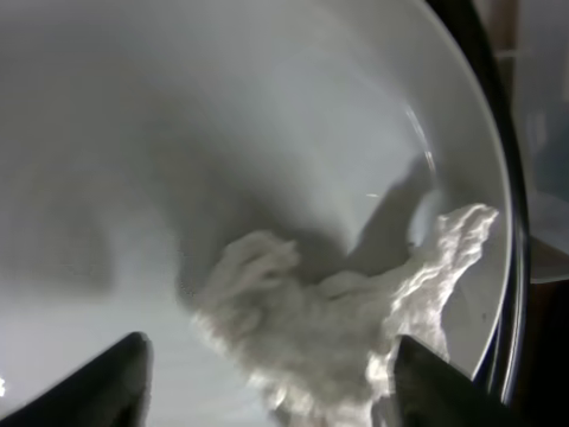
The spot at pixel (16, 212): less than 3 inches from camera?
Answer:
No
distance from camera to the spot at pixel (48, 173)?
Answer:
4.0 inches
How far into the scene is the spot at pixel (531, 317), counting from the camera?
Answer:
5.6 inches
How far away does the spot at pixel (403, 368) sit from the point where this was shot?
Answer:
3.5 inches
